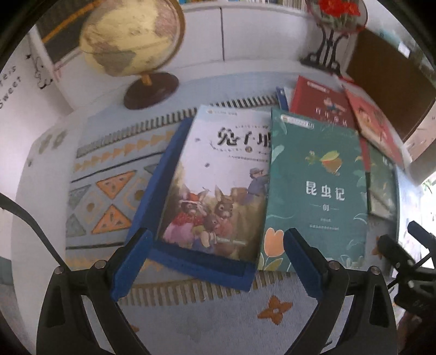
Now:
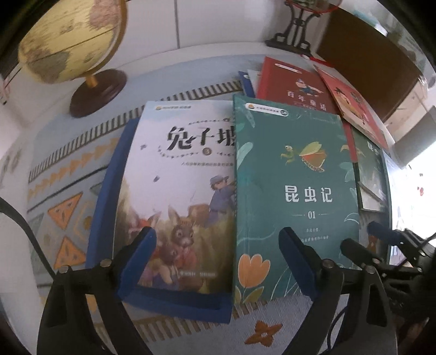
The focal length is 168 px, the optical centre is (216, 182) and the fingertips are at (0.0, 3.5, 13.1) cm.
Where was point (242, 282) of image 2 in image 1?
[266, 251]
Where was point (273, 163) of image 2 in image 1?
[298, 163]
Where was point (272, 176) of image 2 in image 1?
[297, 173]
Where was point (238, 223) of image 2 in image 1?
[268, 205]
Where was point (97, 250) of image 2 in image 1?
[143, 218]
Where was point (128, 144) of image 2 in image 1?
[184, 136]
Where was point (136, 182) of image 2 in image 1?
[190, 165]
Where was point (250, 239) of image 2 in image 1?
[276, 217]
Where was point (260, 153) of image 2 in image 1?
[289, 155]
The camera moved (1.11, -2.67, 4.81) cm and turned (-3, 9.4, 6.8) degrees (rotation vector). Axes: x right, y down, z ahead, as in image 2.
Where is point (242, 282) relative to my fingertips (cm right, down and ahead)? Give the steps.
In image 1: (266, 251)
Lens distortion: too large to triangulate
Depth ≈ 12.4 cm
Right of the camera ≈ 2.3 cm
Down from the camera ≈ 8.6 cm
Offset = (right, down, depth) - fingertips = (2.3, 8.6, 12.4) - (0.0, 3.5, 13.1) = (2.3, 5.1, -0.7) cm
Would closing now pinch that exact spot? no
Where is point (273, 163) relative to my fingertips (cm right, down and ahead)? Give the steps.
In image 1: (298, 163)
Lens distortion: too large to triangulate
Depth ≈ 16.4 cm
Right of the camera ≈ 5.8 cm
Down from the camera ≈ -1.9 cm
Offset = (right, down, depth) - fingertips = (5.8, -1.9, 16.4) - (0.0, 3.5, 13.1) = (5.8, -5.4, 3.3) cm
Would closing now pinch that exact spot? no
